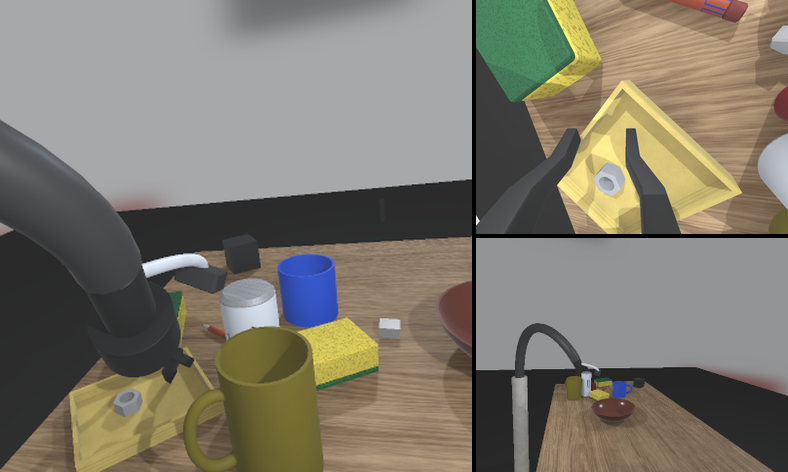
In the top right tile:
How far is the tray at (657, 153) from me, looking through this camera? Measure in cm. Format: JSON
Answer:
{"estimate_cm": 11.3}
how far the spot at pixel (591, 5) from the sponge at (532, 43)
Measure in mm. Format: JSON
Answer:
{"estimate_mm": 54}
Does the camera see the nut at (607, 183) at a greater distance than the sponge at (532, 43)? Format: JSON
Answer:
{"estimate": true}
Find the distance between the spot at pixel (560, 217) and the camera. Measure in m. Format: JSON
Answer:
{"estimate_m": 1.837}
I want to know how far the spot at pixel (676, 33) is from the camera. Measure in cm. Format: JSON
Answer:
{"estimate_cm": 8.5}
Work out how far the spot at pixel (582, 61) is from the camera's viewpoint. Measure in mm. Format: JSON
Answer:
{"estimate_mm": 83}
